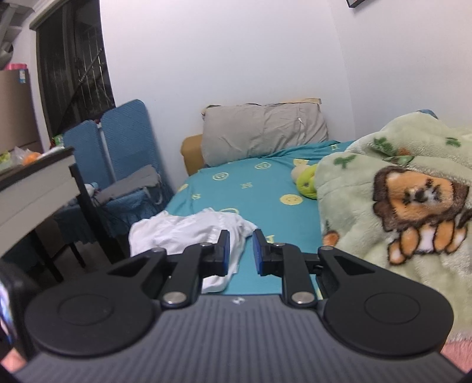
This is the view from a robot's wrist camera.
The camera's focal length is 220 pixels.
Operator: The grey pillow seen at (238,132) — real length in centimetres? Roughly is fine.
Robot: 67 centimetres
Operator: what is distance between the white garment seen at (173,233) and the green lion blanket seen at (395,197)
Give it in centimetres. Roughly is fine.
Robot: 44 centimetres
Operator: From this vantage point, how far off is the white garment seen at (173,233) in centimetres? Roughly is fine.
Robot: 47 centimetres
